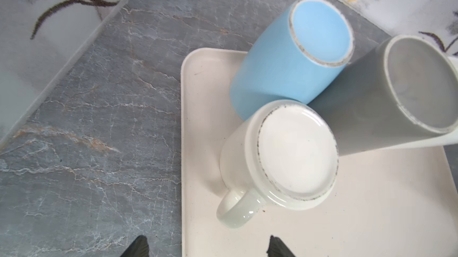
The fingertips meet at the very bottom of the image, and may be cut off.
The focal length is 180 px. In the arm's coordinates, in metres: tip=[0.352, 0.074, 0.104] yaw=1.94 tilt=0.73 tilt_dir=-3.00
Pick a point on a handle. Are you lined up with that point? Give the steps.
Handle: at (238, 208)
Going straight down, the gripper lands at: (189, 218)
Offset right in the image ≈ 0.032 m
Offset up in the image ≈ 0.013 m
Image right, in the arm's axes = (cos(yaw), sin(yaw)) = (cos(1.94), sin(1.94)) = (-0.361, 0.933)
Image up, in the arm's axes = (-sin(yaw), cos(yaw)) = (-0.933, -0.361)
Move = offset right × image right + offset up × image up = 0.032 × (-0.361, 0.933) + 0.013 × (-0.933, -0.361) = (-0.024, 0.025) m
New position = tip + move = (0.352, 0.074) + (-0.024, 0.025) = (0.328, 0.099) m
Distance to move = √((-0.024)² + 0.025²) = 0.035 m
Lined up (within 0.02 m)? 0.035 ≥ 0.02, so no
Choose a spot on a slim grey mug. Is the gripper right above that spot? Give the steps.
Slim grey mug: at (388, 103)
Going straight down, the gripper lands at: (189, 218)
Offset right in the image ≈ 0.133 m
Offset up in the image ≈ 0.084 m
Image right, in the arm's axes = (cos(yaw), sin(yaw)) = (cos(1.94), sin(1.94)) = (-0.361, 0.933)
Image up, in the arm's axes = (-sin(yaw), cos(yaw)) = (-0.933, -0.361)
Move = offset right × image right + offset up × image up = 0.133 × (-0.361, 0.933) + 0.084 × (-0.933, -0.361) = (-0.126, 0.094) m
New position = tip + move = (0.352, 0.074) + (-0.126, 0.094) = (0.226, 0.168) m
Distance to move = √((-0.126)² + 0.094²) = 0.157 m
Lined up (within 0.02 m)? 0.157 ≥ 0.02, so no
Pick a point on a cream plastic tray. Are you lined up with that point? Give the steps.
Cream plastic tray: at (377, 239)
Going straight down, the gripper lands at: (189, 218)
Offset right in the image ≈ 0.235 m
Offset up in the image ≈ -0.032 m
Image right, in the arm's axes = (cos(yaw), sin(yaw)) = (cos(1.94), sin(1.94)) = (-0.361, 0.933)
Image up, in the arm's axes = (-sin(yaw), cos(yaw)) = (-0.933, -0.361)
Move = offset right × image right + offset up × image up = 0.235 × (-0.361, 0.933) + (-0.032) × (-0.933, -0.361) = (-0.055, 0.231) m
New position = tip + move = (0.352, 0.074) + (-0.055, 0.231) = (0.297, 0.305) m
Distance to move = √((-0.055)² + 0.231²) = 0.237 m
Lined up (within 0.02 m)? 0.237 ≥ 0.02, so no
